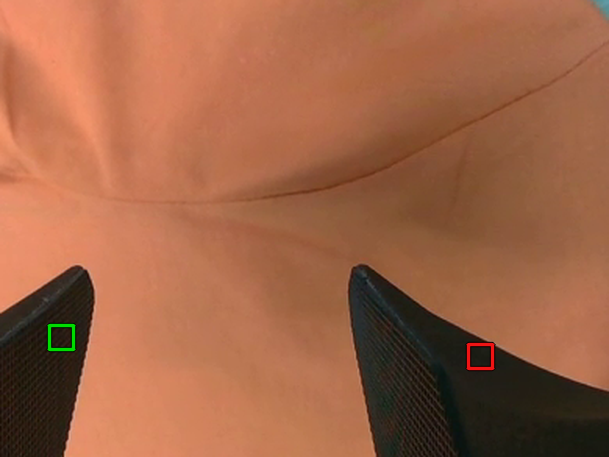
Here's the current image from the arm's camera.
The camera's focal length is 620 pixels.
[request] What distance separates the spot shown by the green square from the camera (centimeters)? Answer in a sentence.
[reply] Relative to the camera, the spot shown by the green square sits at a depth of 12.0 cm.
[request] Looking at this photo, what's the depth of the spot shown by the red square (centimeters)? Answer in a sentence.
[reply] The image puts the spot shown by the red square at a depth of 9.4 cm.
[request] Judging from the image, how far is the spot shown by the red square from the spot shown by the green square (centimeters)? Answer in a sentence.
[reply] The straight-line distance between the spot shown by the red square and the spot shown by the green square is 7.9 cm.
